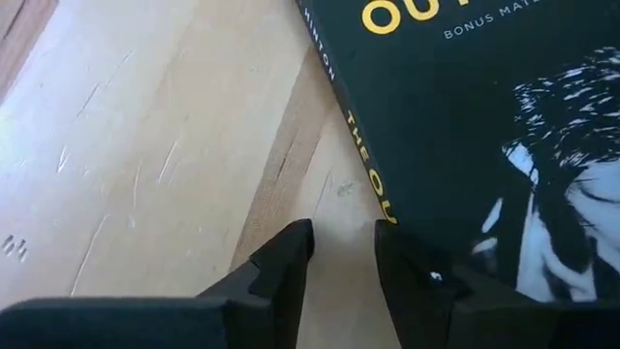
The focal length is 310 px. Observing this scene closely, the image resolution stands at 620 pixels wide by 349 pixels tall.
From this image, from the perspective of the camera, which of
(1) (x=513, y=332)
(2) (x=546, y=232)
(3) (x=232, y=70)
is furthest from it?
(3) (x=232, y=70)

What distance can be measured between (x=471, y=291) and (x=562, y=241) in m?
0.052

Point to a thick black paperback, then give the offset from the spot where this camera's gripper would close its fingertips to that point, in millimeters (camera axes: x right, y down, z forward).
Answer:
(485, 126), offset (43, -35, -14)

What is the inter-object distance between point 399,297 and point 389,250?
1.2cm

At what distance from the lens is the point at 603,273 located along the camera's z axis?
89 mm

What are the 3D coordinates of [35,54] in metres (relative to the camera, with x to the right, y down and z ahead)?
(-0.095, -0.042, 0.107)

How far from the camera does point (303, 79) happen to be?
11.5 centimetres

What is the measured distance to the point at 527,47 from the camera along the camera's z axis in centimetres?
9.8

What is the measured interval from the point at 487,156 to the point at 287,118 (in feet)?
0.218

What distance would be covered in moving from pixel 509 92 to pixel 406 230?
0.176ft

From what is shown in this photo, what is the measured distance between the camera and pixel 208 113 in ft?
0.360

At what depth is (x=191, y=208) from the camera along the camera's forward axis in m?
0.104

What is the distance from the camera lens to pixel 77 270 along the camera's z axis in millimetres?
97

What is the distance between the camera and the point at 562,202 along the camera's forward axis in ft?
0.300

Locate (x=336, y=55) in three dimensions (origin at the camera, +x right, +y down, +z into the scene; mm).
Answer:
(8, -39, 101)

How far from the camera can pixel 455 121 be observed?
0.097 m

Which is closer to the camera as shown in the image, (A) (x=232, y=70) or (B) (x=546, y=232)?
(B) (x=546, y=232)

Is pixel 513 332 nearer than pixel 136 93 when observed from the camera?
Yes
